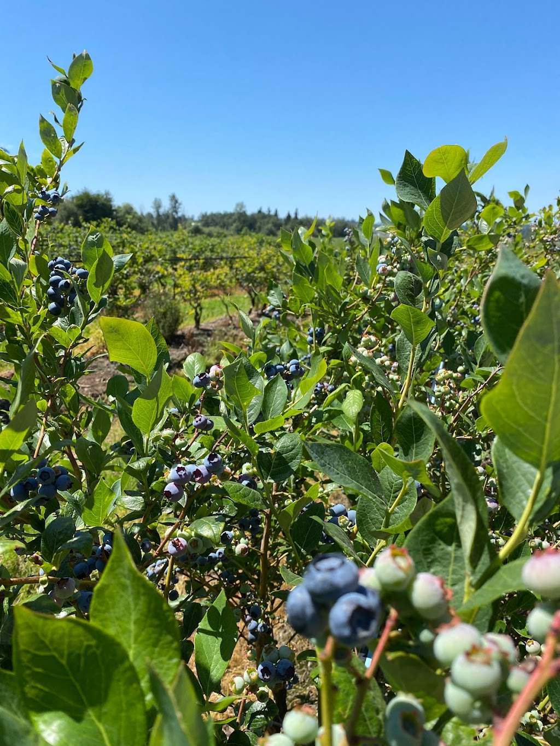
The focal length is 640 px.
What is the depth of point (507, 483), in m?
0.213
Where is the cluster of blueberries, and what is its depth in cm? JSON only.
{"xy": [191, 474], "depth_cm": 39.4}
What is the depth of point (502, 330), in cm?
20.7
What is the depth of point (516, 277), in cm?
20.2
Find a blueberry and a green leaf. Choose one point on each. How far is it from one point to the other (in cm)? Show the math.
Blueberry: pixel (355, 617), depth ≈ 17.0 cm
Green leaf: pixel (136, 617), depth ≈ 19.5 cm
Difference in the image plane ≈ 6.5 cm
Depth difference = 19.5 − 17.0 = 2.5 cm
Total distance = √(difference in the image plane² + depth difference²) = √(6.5² + 2.5²) = 7.0 cm
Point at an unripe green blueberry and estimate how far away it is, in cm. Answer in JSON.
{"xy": [477, 671], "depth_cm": 15.8}
